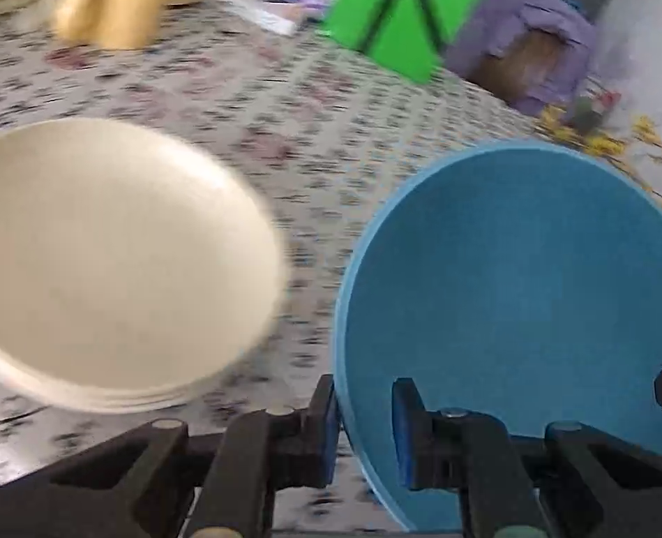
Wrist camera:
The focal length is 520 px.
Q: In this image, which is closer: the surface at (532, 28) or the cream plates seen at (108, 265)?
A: the cream plates seen at (108, 265)
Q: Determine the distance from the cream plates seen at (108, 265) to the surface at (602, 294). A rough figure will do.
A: around 27 cm
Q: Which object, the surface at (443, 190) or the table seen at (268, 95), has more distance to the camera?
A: the table seen at (268, 95)
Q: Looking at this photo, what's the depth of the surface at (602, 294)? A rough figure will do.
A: around 20 cm
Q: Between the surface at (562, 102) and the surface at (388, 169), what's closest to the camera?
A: the surface at (388, 169)
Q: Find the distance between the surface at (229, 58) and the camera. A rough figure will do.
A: around 54 cm
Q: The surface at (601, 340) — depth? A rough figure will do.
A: around 20 cm
